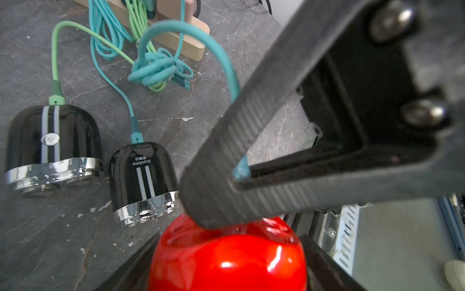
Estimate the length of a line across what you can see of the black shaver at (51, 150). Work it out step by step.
True size: about 6.8 cm
Endpoints: (47, 105), (56, 189)
Apparent size = sqrt((56 - 47)^2 + (189 - 105)^2) = 84 px
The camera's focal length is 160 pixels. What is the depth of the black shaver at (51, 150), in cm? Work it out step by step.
Distance from the camera = focal length * true size / apparent size = 160 * 6.8 / 84 = 13.0 cm
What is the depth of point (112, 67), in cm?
20.5
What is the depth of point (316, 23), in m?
0.04
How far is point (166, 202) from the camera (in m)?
0.15
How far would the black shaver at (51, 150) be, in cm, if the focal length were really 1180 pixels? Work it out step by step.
Distance from the camera = focal length * true size / apparent size = 1180 * 6.8 / 84 = 95.5 cm
